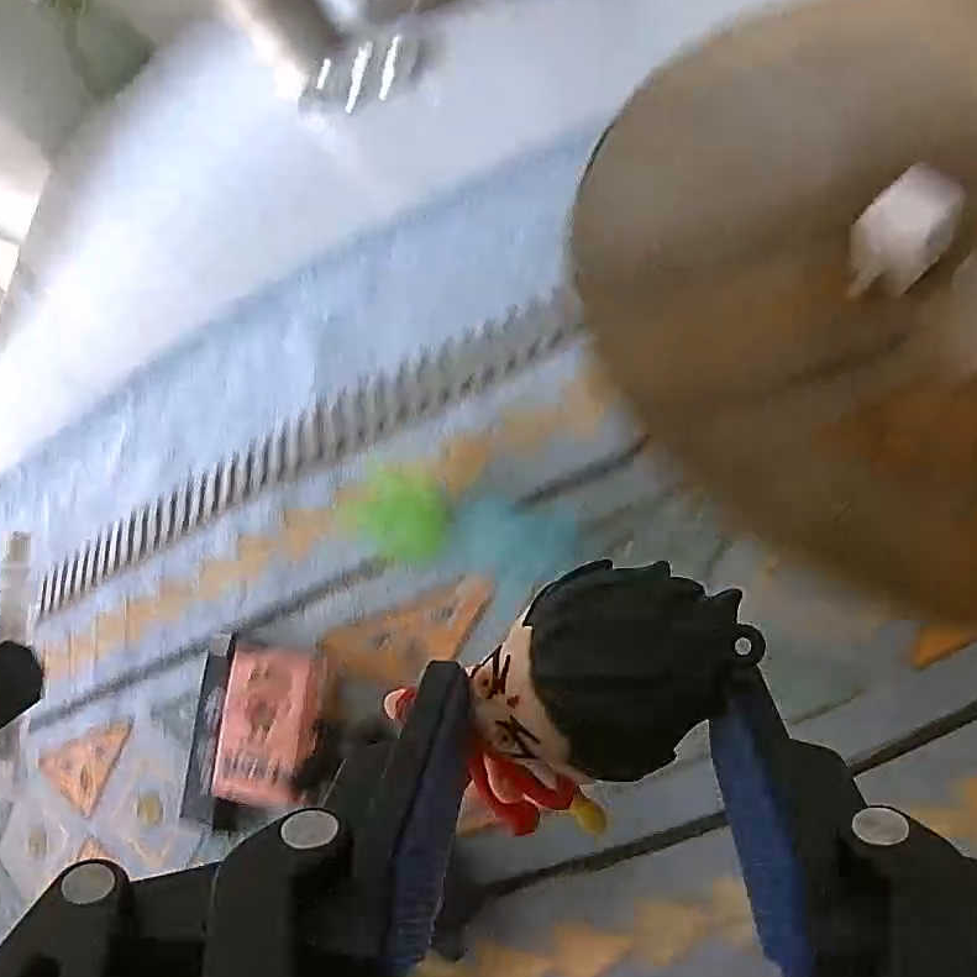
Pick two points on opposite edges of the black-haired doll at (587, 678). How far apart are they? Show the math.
Physical size ≈ 3.1 cm
Edge pixels: (519, 617), (674, 756)
Apparent size = √((674 − 519)² + (756 − 617)²) = 208 px
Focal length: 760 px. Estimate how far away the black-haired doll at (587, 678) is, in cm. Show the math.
Depth = focal length × physical size ÷ apparent size = 760 × 3.1 ÷ 208 = 11.3 cm
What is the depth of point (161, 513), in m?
0.334
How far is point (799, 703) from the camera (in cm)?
21.6
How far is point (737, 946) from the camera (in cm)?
19.0
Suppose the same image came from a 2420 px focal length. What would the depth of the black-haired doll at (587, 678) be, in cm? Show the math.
Depth = focal length × physical size ÷ apparent size = 2420 × 3.1 ÷ 208 = 36.1 cm
